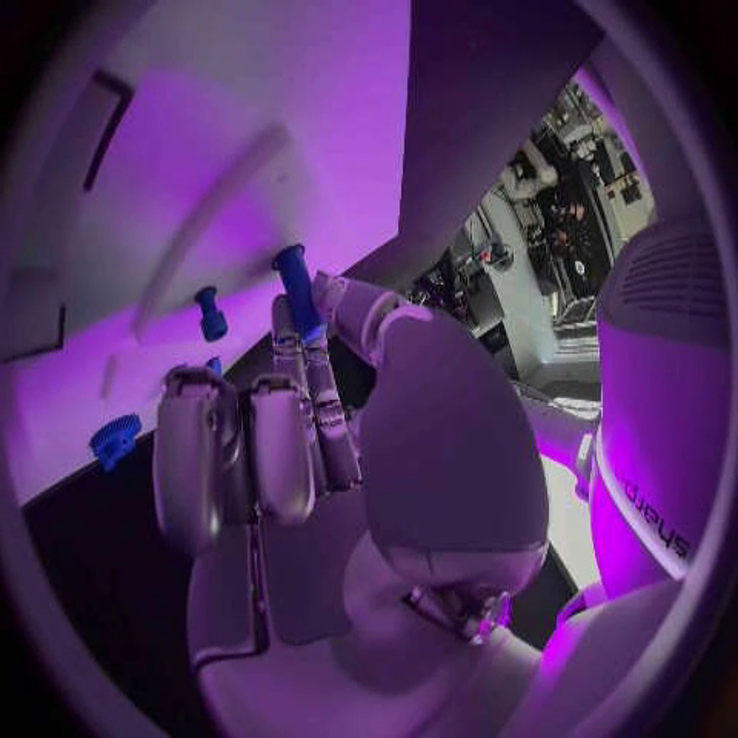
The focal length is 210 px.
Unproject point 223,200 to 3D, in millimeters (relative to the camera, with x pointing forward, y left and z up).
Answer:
(54, 50, 48)

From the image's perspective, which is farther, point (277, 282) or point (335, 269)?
point (335, 269)

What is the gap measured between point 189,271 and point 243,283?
4.0 cm

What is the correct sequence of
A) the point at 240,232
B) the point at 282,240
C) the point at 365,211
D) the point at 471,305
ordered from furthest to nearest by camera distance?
the point at 471,305 → the point at 365,211 → the point at 282,240 → the point at 240,232

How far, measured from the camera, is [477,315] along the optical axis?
1.29 metres

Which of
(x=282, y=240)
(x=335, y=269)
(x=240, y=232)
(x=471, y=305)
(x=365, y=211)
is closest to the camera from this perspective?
(x=240, y=232)

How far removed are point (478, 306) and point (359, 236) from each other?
142.8 cm

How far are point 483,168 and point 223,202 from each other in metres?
0.21

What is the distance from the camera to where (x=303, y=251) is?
116 mm

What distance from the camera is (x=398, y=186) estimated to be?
0.387 feet

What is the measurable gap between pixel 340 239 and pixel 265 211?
0.08m

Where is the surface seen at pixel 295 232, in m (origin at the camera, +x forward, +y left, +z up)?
(0.100, 0.037, 0.059)

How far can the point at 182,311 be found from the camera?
0.08 meters

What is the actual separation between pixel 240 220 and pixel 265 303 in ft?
0.29

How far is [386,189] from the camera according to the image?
11.5cm

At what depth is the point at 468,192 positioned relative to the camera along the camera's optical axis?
7.31 inches

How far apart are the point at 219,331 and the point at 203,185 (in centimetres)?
5.6

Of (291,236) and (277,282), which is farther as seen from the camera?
(277,282)

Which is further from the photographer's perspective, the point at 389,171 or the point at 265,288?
the point at 265,288

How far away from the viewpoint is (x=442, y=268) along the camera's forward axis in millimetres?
578

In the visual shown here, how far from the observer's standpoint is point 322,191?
8.6 centimetres

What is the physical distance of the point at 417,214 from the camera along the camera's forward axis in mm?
180

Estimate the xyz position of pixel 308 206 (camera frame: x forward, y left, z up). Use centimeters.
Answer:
(8.9, 2.8, 6.5)
